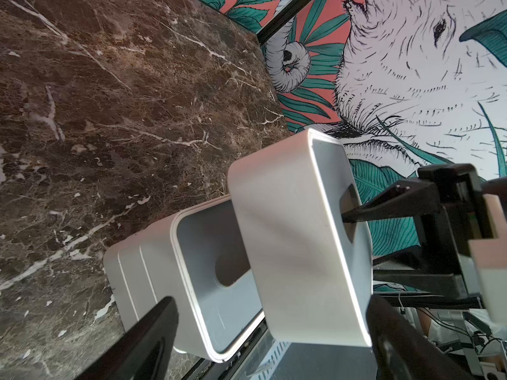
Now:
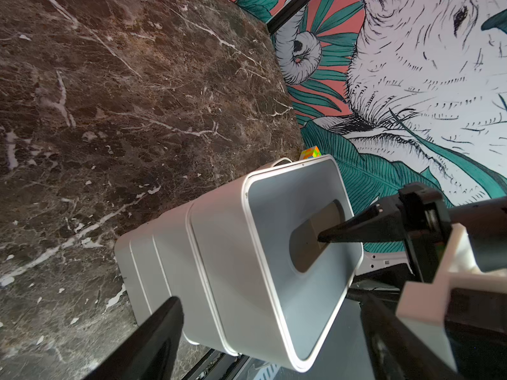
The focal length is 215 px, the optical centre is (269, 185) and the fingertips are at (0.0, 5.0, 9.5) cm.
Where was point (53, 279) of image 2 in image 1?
[40, 291]
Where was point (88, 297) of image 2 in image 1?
[76, 309]
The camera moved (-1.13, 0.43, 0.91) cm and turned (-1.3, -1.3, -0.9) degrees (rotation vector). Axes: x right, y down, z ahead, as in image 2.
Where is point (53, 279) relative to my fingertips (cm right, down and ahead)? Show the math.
In image 1: (40, 291)
Lens distortion: small
Without the rotation = (40, 291) rotated by (1.3, 1.3, 0.9) degrees = (51, 279)
Disparity in x = 51 - 53 = -2 px, too small to triangulate
Depth ~ 22.4 cm
Right of the camera ~ -22.6 cm
Down from the camera ~ 9.2 cm
Offset = (right, down, depth) - fingertips = (-22.6, 9.2, 22.4) - (0.0, 5.0, 9.5) = (-22.6, 4.2, 12.9) cm
Between the fingers? no
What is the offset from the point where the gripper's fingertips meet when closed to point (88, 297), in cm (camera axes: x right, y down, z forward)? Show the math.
In image 1: (76, 309)
Lens distortion: small
Without the rotation = (76, 309) rotated by (1.3, 1.3, 0.9) degrees = (85, 297)
Disparity in x = 85 - 88 = -3 px, too small to triangulate
Depth ~ 24.0 cm
Right of the camera ~ -20.3 cm
Down from the camera ~ 11.9 cm
Offset = (right, down, depth) - fingertips = (-20.3, 11.9, 24.0) - (0.0, 5.0, 9.5) = (-20.3, 6.9, 14.5) cm
Between the fingers? no
